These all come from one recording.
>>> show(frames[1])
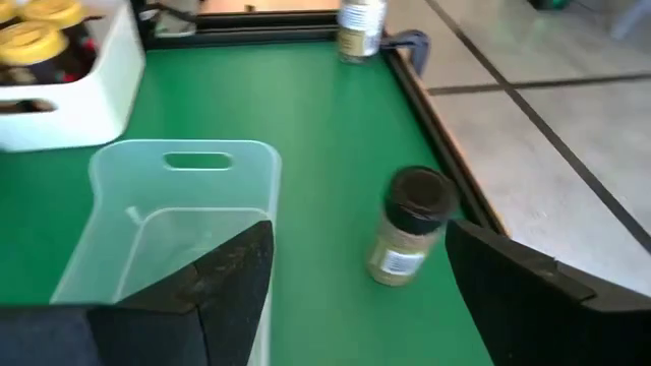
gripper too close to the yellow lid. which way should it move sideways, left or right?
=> right
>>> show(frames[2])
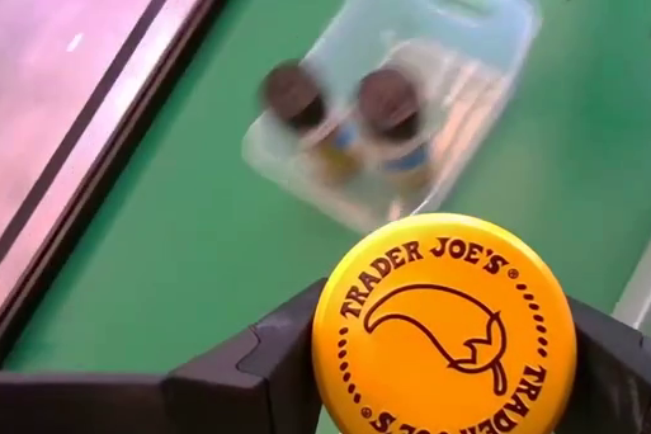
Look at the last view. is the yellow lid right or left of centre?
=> right
